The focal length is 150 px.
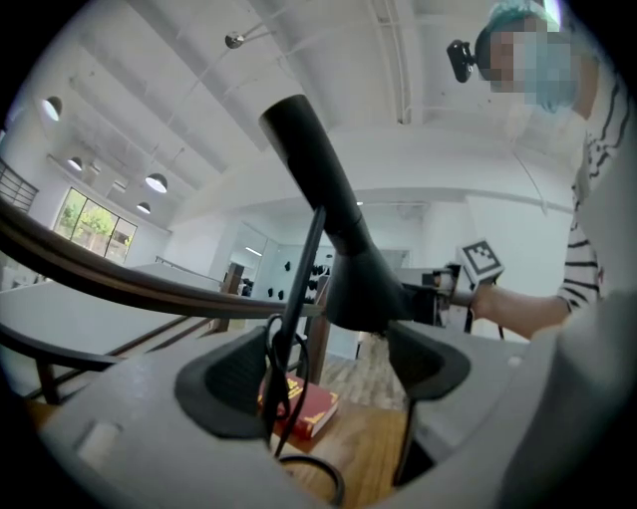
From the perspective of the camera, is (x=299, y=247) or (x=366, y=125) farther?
(x=299, y=247)

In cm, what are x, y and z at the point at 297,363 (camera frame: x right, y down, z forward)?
(-15.0, 76.1, 92.2)

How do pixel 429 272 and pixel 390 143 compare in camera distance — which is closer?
pixel 429 272

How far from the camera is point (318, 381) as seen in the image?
1124 mm

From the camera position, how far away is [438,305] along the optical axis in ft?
0.680

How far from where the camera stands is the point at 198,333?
1454mm

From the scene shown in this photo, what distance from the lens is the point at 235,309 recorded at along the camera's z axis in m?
0.468

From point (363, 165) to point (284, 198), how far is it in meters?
1.151

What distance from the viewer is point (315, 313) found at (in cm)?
111.0

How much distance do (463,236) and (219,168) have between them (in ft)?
17.879

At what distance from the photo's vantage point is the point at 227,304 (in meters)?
0.443

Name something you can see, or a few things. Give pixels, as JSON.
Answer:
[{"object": "thin upright stem", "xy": [297, 308]}]

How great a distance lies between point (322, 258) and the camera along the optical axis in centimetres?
384.2

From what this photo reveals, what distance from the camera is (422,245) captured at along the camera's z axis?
3089 millimetres

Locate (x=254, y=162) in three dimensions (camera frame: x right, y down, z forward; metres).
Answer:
(-1.515, -2.150, 3.065)

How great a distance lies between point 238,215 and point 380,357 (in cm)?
459.1

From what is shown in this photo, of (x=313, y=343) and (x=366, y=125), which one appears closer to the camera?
(x=313, y=343)

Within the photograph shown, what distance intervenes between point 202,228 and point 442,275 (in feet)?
15.017
